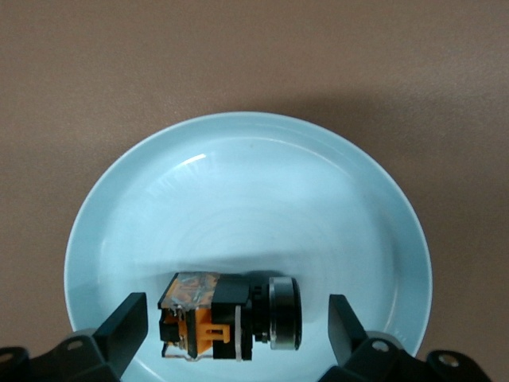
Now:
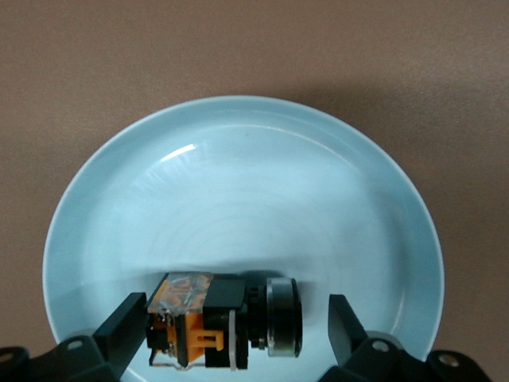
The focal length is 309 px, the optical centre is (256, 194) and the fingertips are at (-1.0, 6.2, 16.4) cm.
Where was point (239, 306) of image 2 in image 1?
[244, 302]
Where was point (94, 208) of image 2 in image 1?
[110, 213]
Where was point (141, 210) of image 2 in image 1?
[153, 214]
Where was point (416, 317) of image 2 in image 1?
[407, 314]
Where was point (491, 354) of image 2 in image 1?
[479, 349]
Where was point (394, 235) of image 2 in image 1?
[386, 239]
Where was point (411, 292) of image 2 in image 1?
[402, 291]
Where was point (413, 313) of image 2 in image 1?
[405, 311]
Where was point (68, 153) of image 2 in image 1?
[87, 162]
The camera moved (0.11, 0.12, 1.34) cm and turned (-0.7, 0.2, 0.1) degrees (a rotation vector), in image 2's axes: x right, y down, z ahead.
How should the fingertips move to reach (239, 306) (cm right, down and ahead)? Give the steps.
In image 1: (244, 302)
Lens distortion: small
Corrected for the turn = (244, 302) rotated by (0.7, -0.2, -0.1) degrees = (243, 298)
Parallax in y = 298 - 306 = -8 px, too small to triangulate
Depth by eye: about 12.9 cm
Right of the camera = (x - centre x) * depth / focal length = (239 - 256) * 12.9 / 309 = -0.7 cm
Down from the camera = (y - centre y) * depth / focal length = (306 - 194) * 12.9 / 309 = 4.7 cm
Offset = (right, down, depth) - fingertips = (-0.7, 4.7, 12.9) - (-1.0, 6.2, 16.4) = (0.3, -1.5, -3.5) cm
Between the fingers? no
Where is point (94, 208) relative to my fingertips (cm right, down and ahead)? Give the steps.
In image 1: (110, 213)
Lens distortion: small
Corrected for the turn = (110, 213) rotated by (0.7, -0.2, -0.1) degrees = (109, 209)
Parallax in x = 109 - 94 = 15 px
Pixels from centre = 109 - 256 = -147 px
Depth = (focal length * move right - pixels from centre * move ahead) / parallax = (309 * 0.11 - (-147) * 1.34) / 15 = (33.99 - (-196.98)) / 15 = 230.97 / 15 = 15.4 cm
Right of the camera = (x - centre x) * depth / focal length = (94 - 256) * 15.4 / 309 = -8.1 cm
Down from the camera = (y - centre y) * depth / focal length = (208 - 194) * 15.4 / 309 = 0.7 cm
Offset = (right, down, depth) - fingertips = (-8.1, 0.7, 15.4) - (-1.0, 6.2, 16.4) = (-7.1, -5.5, -1.0) cm
Between the fingers? no
